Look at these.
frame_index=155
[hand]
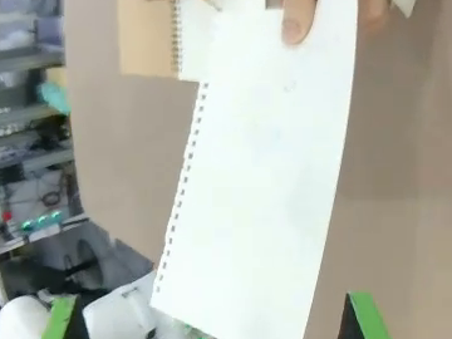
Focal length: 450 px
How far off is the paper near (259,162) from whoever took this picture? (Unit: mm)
It's about 258 millimetres away.

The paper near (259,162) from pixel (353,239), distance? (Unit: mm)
215 millimetres

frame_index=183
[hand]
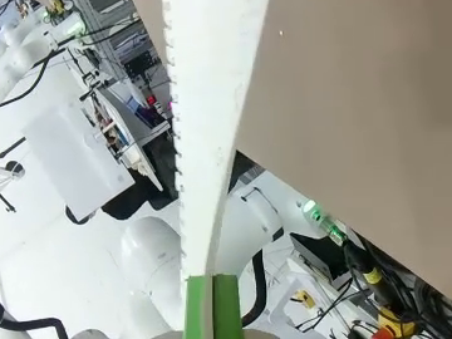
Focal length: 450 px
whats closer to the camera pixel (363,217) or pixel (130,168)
It looks like pixel (363,217) is nearer.

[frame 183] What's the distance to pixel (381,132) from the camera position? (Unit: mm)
I'd say 358 millimetres.

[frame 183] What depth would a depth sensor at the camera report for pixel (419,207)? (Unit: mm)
That's 368 millimetres.

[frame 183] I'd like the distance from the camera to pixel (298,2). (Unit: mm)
Close to 347 millimetres.

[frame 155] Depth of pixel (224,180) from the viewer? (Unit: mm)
274 millimetres, roughly.

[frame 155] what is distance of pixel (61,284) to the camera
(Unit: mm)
Pixel (61,284) sits about 2926 millimetres away.

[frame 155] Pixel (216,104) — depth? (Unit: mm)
It's roughly 301 millimetres from the lens.

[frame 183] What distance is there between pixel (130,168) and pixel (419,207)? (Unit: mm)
About 2295 millimetres, straight-line.

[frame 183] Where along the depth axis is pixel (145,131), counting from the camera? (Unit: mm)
2502 millimetres from the camera.

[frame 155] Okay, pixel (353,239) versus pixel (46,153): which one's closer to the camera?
Pixel (353,239), I think.

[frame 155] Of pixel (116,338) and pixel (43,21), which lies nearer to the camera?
Pixel (116,338) is the nearer one.

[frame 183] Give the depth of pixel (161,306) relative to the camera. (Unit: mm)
It's 744 millimetres away.

